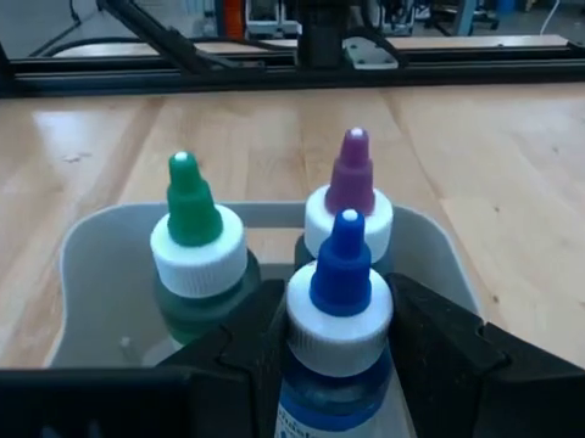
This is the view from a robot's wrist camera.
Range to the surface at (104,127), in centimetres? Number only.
38.0
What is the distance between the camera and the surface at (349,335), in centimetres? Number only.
8.7
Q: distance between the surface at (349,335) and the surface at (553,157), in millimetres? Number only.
329
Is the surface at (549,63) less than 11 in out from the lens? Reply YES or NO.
NO
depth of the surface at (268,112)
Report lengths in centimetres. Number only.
39.9
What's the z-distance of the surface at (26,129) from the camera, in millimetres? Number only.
377
